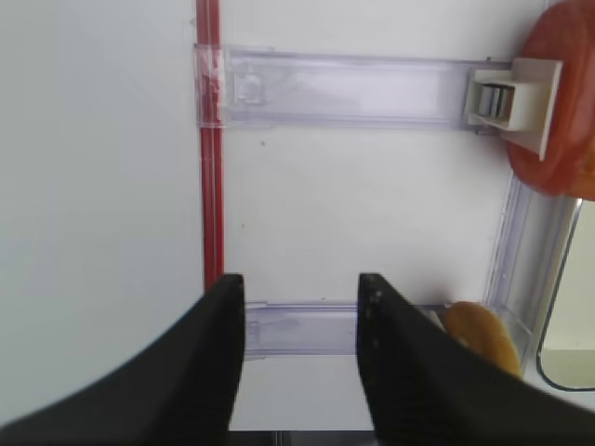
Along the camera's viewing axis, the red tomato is one hundred seventy-nine millimetres out.
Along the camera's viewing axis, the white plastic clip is one hundred ninety millimetres out.
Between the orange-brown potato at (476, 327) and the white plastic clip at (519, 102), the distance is one hundred five millimetres.
